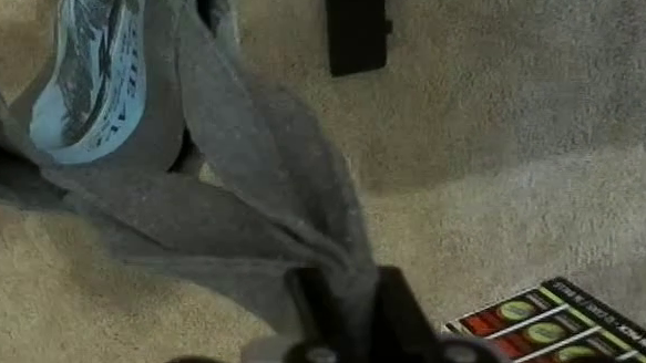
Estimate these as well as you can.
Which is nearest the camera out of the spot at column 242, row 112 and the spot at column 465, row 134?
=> the spot at column 242, row 112
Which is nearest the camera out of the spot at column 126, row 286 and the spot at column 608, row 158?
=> the spot at column 126, row 286
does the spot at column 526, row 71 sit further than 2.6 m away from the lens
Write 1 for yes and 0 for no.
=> 0
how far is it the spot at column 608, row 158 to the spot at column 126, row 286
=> 0.81 m
